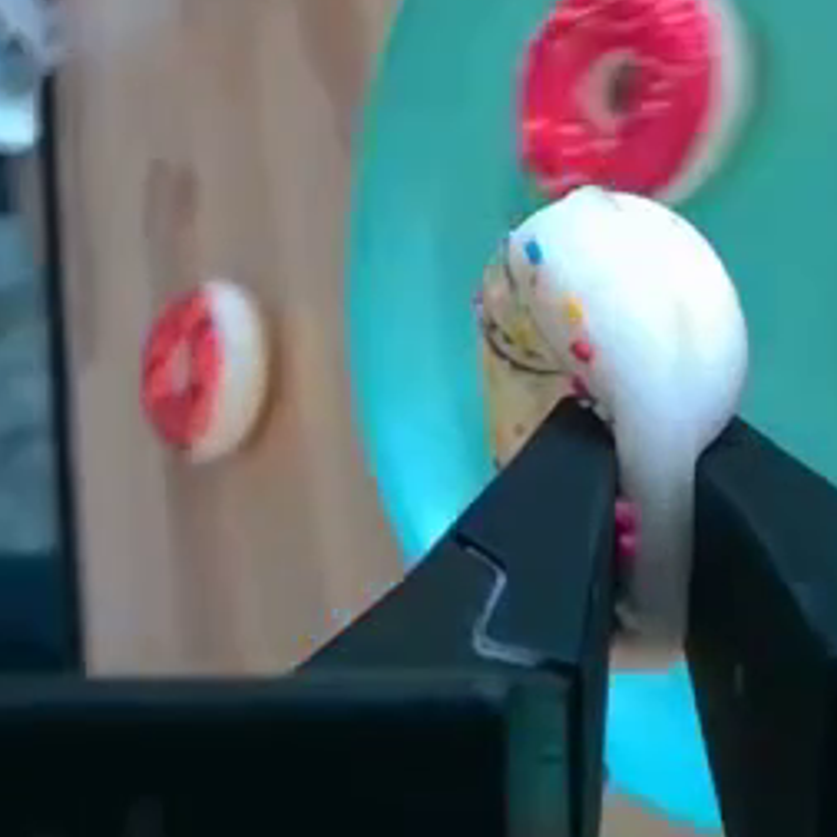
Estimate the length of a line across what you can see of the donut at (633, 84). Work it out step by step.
Actual size ~ 4.4 cm
Edges: (524, 81), (749, 81)
Size in pixels = 749 - 524 = 225 px
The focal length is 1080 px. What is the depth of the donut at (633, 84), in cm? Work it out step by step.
Depth = focal length * actual size / size in pixels = 1080 * 4.4 / 225 = 21.1 cm
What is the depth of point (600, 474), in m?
0.086
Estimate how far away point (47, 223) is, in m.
0.418
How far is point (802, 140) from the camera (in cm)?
18.8
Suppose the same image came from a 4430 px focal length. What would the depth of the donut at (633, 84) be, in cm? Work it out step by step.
Depth = focal length * actual size / size in pixels = 4430 * 4.4 / 225 = 86.6 cm
